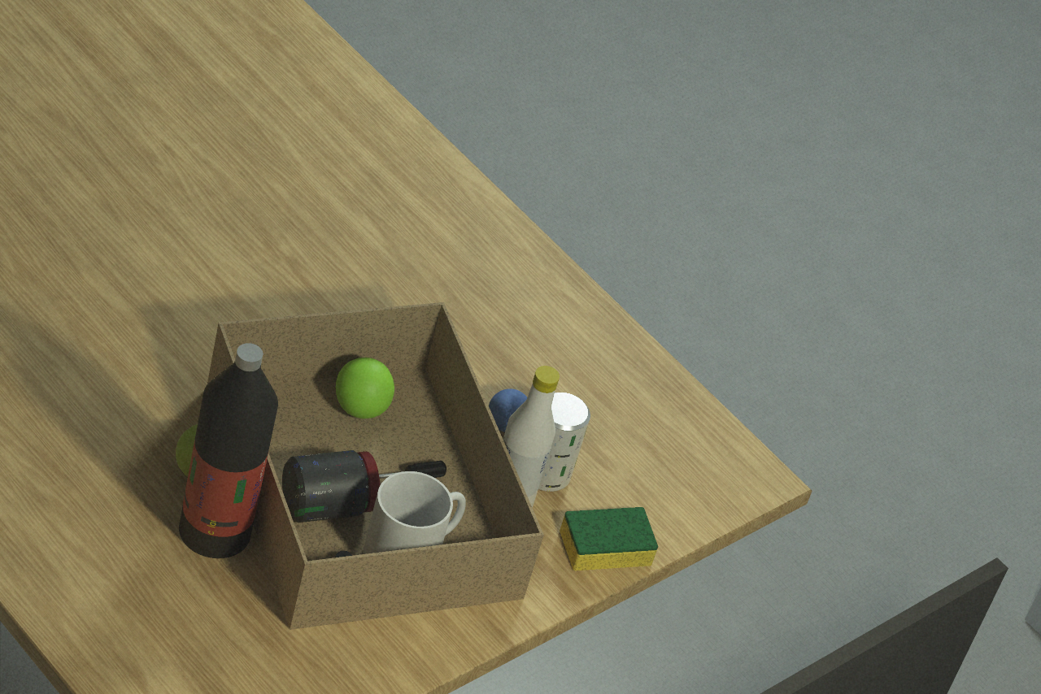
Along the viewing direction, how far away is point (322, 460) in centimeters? 354 centimeters
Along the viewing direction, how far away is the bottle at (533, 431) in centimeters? 355 centimeters
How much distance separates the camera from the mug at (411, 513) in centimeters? 356 centimeters
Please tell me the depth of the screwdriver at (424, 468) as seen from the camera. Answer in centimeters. 365 centimeters
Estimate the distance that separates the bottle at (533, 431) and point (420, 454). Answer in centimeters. 21 centimeters
